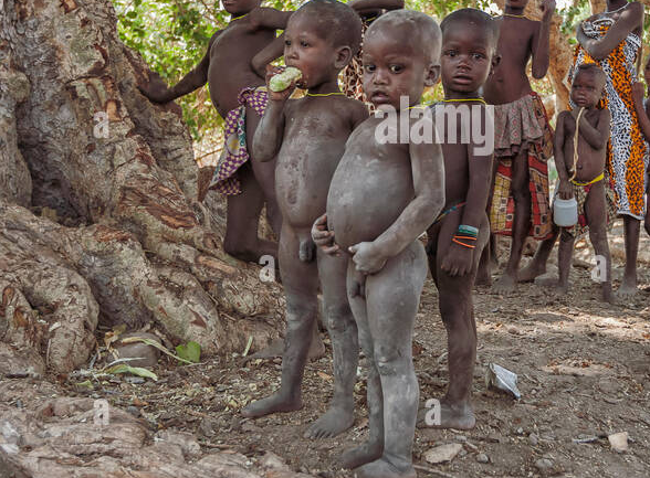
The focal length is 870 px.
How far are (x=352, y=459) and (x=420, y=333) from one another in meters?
1.55

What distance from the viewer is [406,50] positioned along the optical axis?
2573 mm

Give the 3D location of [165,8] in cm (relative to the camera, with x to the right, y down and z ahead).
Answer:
(-161, -237, 902)

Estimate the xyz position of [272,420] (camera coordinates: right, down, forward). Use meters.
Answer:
(-0.18, 0.64, 3.22)

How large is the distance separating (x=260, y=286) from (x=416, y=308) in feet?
5.50

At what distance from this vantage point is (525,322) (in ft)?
15.4

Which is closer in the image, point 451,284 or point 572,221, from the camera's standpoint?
point 451,284

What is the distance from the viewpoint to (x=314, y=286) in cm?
319

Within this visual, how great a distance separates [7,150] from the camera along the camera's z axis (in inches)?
168

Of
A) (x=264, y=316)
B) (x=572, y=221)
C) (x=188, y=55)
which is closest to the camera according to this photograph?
(x=264, y=316)

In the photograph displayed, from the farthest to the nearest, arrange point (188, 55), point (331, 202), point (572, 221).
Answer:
point (188, 55)
point (572, 221)
point (331, 202)

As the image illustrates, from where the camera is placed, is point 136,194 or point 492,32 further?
point 136,194

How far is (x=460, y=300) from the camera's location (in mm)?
3199

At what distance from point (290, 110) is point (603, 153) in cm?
330

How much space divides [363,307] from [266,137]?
0.69 metres

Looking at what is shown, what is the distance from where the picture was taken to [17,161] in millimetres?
4314

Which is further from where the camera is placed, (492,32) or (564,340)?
(564,340)

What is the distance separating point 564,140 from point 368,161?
11.0ft

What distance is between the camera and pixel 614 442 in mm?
3058

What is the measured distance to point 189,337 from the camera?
3.86m

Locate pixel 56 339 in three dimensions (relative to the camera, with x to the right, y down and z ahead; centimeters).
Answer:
(-101, 38, 354)

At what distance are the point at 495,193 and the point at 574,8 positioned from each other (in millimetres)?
2474

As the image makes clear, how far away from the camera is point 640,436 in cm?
317
